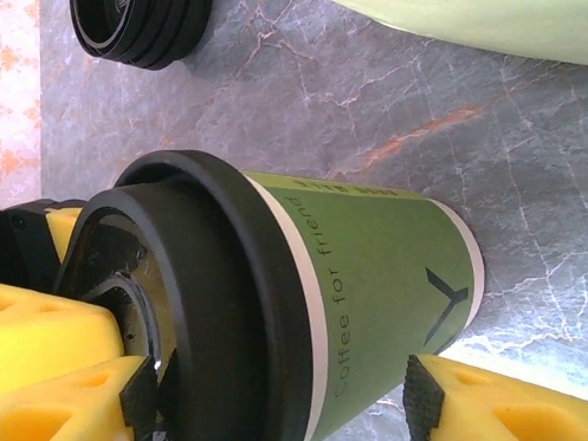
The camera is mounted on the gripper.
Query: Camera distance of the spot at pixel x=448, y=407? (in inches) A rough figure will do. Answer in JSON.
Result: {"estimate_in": 3}
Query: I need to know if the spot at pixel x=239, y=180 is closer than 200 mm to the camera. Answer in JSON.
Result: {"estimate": true}
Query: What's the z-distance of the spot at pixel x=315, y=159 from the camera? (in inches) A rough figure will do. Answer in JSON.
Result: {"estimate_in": 9}
